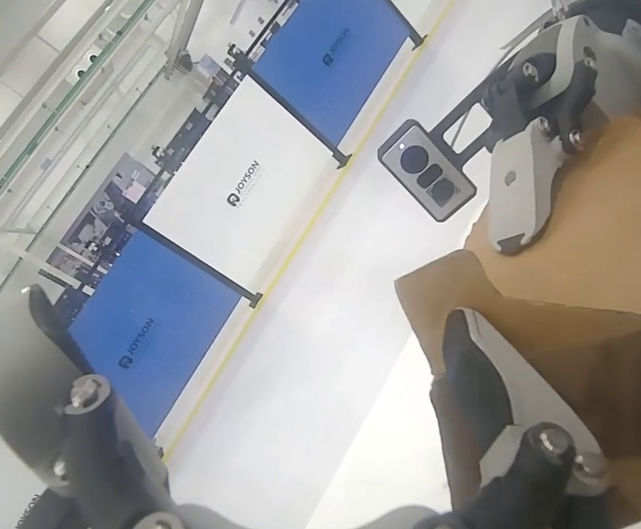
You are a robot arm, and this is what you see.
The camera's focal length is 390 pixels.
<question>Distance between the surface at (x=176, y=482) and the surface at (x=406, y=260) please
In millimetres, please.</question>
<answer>2149mm</answer>
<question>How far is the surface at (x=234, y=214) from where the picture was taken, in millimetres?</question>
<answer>3180mm</answer>
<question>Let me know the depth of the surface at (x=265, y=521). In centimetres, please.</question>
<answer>167.4cm</answer>
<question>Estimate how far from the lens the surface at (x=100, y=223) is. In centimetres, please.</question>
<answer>459.7cm</answer>
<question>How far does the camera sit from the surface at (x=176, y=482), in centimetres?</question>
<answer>251.5cm</answer>
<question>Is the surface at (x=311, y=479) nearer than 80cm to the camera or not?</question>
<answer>no</answer>
